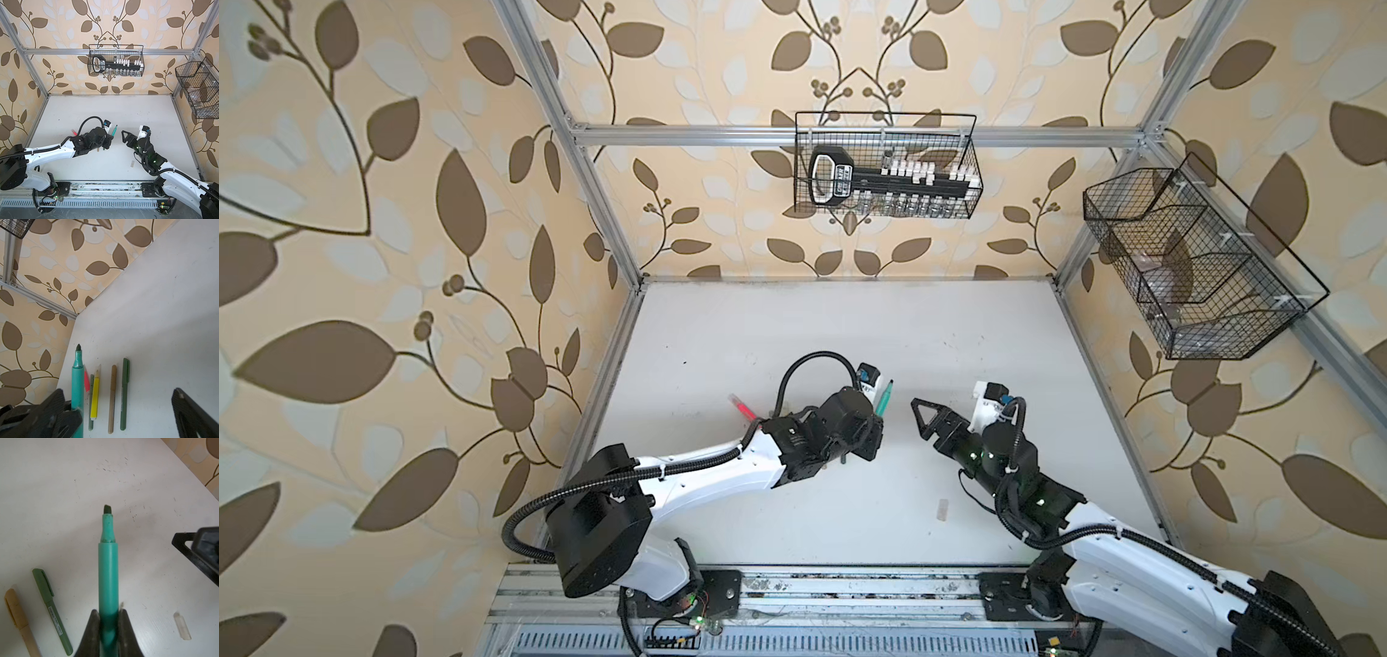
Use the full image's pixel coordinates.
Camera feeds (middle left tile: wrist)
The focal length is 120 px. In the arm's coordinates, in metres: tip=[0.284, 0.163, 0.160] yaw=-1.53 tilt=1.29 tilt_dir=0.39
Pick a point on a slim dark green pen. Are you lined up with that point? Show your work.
Slim dark green pen: pixel (124, 395)
Going straight down, the gripper lands at: (199, 411)
Error right in the image ~ -0.143 m
Error up in the image ~ 0.038 m
Image right, in the arm's axes = (cos(yaw), sin(yaw)) = (cos(-1.53), sin(-1.53)) = (0.041, -0.999)
Image up, in the arm's axes = (-sin(yaw), cos(yaw)) = (0.999, 0.041)
Move = error right * image right + error up * image up = -0.143 * (0.041, -0.999) + 0.038 * (0.999, 0.041) = (0.032, 0.144) m
Goal = tip + move = (0.284, 0.163) + (0.032, 0.144) = (0.316, 0.307) m
Distance to move = sqrt(0.032**2 + 0.144**2) = 0.148 m
Lined up (within 0.02 m)? 0.148 >= 0.02, so no
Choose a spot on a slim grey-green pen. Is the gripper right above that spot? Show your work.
Slim grey-green pen: pixel (91, 422)
Going straight down, the gripper lands at: (199, 411)
Error right in the image ~ -0.273 m
Error up in the image ~ -0.006 m
Image right, in the arm's axes = (cos(yaw), sin(yaw)) = (cos(-1.53), sin(-1.53)) = (0.041, -0.999)
Image up, in the arm's axes = (-sin(yaw), cos(yaw)) = (0.999, 0.041)
Move = error right * image right + error up * image up = -0.273 * (0.041, -0.999) + (-0.006) * (0.999, 0.041) = (-0.017, 0.272) m
Goal = tip + move = (0.284, 0.163) + (-0.017, 0.272) = (0.267, 0.435) m
Distance to move = sqrt((-0.017)**2 + 0.272**2) = 0.273 m
Lined up (within 0.02 m)? 0.273 >= 0.02, so no
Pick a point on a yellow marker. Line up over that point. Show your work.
Yellow marker: pixel (95, 399)
Going straight down, the gripper lands at: (199, 411)
Error right in the image ~ -0.257 m
Error up in the image ~ 0.044 m
Image right, in the arm's axes = (cos(yaw), sin(yaw)) = (cos(-1.53), sin(-1.53)) = (0.041, -0.999)
Image up, in the arm's axes = (-sin(yaw), cos(yaw)) = (0.999, 0.041)
Move = error right * image right + error up * image up = -0.257 * (0.041, -0.999) + 0.044 * (0.999, 0.041) = (0.033, 0.259) m
Goal = tip + move = (0.284, 0.163) + (0.033, 0.259) = (0.317, 0.422) m
Distance to move = sqrt(0.033**2 + 0.259**2) = 0.261 m
Lined up to begin with (within 0.02 m)? 0.261 >= 0.02, so no
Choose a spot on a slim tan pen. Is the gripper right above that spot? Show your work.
Slim tan pen: pixel (112, 399)
Going straight down, the gripper lands at: (199, 411)
Error right in the image ~ -0.187 m
Error up in the image ~ 0.036 m
Image right, in the arm's axes = (cos(yaw), sin(yaw)) = (cos(-1.53), sin(-1.53)) = (0.041, -0.999)
Image up, in the arm's axes = (-sin(yaw), cos(yaw)) = (0.999, 0.041)
Move = error right * image right + error up * image up = -0.187 * (0.041, -0.999) + 0.036 * (0.999, 0.041) = (0.028, 0.188) m
Goal = tip + move = (0.284, 0.163) + (0.028, 0.188) = (0.312, 0.351) m
Distance to move = sqrt(0.028**2 + 0.188**2) = 0.190 m
Lined up (within 0.02 m)? 0.190 >= 0.02, so no
